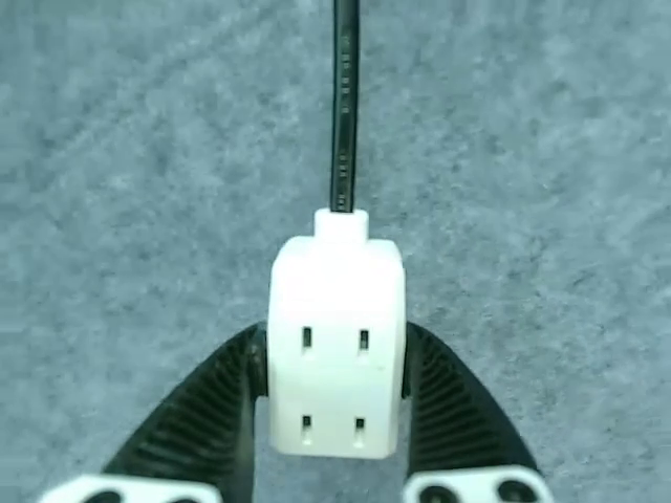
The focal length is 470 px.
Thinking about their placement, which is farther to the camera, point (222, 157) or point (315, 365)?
point (222, 157)

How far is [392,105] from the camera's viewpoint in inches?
5.49

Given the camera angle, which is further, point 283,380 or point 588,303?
point 588,303

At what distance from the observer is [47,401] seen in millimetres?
169

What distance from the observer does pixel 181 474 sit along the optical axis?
7.8 cm

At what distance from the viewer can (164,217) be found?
0.487 feet

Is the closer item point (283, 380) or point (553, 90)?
point (283, 380)

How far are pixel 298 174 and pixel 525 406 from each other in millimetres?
116

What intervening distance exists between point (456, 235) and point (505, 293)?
1.07 inches

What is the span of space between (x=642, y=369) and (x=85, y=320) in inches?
7.61

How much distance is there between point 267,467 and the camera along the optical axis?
0.589ft

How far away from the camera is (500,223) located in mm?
151

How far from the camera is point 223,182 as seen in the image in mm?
145

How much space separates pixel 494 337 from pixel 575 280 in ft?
0.107

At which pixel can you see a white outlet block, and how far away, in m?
[336, 346], 0.111 m

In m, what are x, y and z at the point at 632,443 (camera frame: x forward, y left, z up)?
(0.178, -0.107, -0.072)

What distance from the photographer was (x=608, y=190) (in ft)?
0.486

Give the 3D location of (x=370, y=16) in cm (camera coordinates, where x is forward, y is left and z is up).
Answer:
(13.2, -0.6, 6.6)
